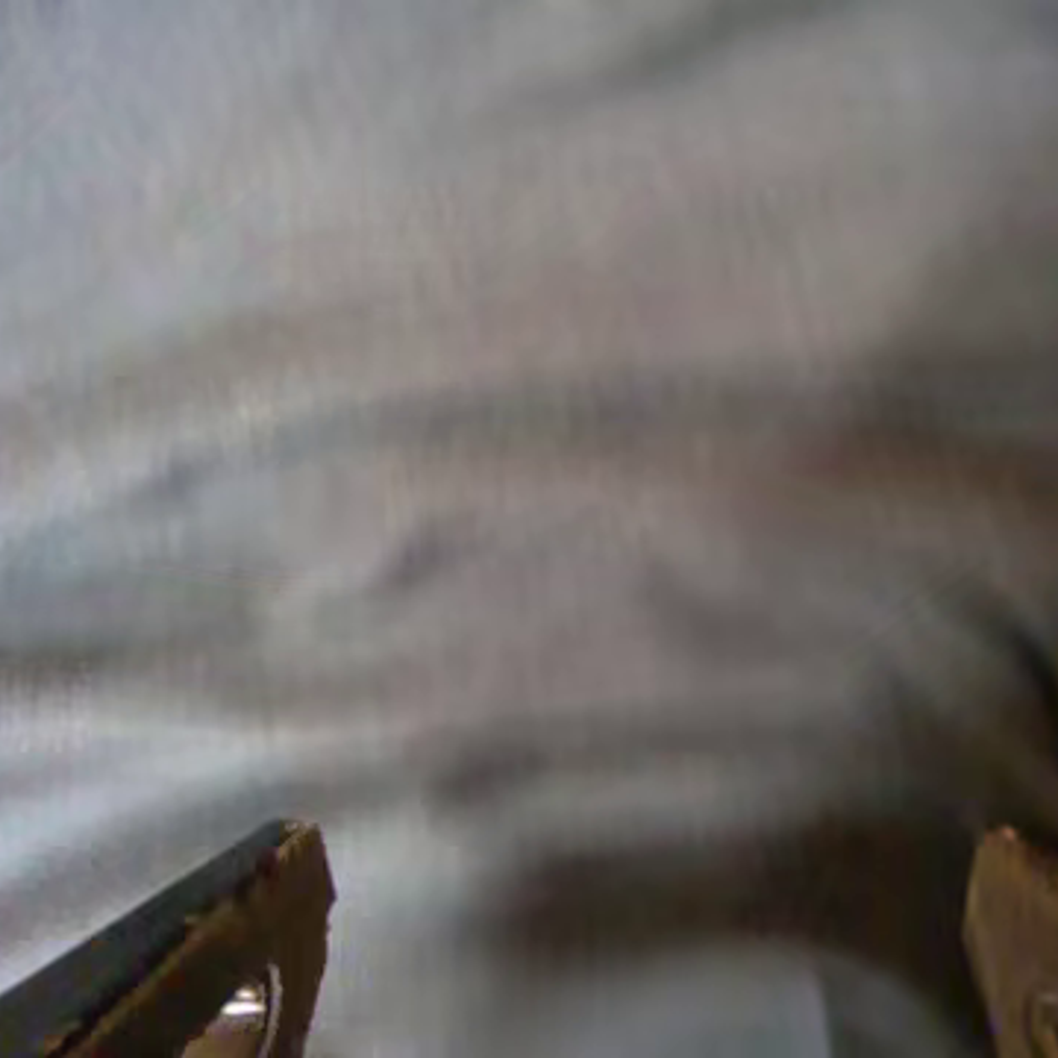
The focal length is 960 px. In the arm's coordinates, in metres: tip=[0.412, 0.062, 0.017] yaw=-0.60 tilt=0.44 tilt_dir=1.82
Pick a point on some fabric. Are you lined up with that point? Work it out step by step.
Fabric: at (650, 451)
Where the gripper would land: (711, 782)
Gap right in the picture ≈ -0.008 m
Gap up in the picture ≈ 0.040 m
Picture right, in the arm's axes = (cos(yaw), sin(yaw)) = (cos(-0.60), sin(-0.60)) = (0.825, -0.565)
Picture up, in the arm's axes = (-sin(yaw), cos(yaw)) = (0.565, 0.825)
Move = gap right · picture right + gap up · picture up = -0.008 · (0.825, -0.565) + 0.040 · (0.565, 0.825) = (0.016, 0.038) m
New position = tip + move = (0.412, 0.062) + (0.016, 0.038) = (0.428, 0.100) m
Length of the move = √(0.016² + 0.038²) = 0.041 m
Lined up (within 0.02 m)? 0.041 ≥ 0.02, so no
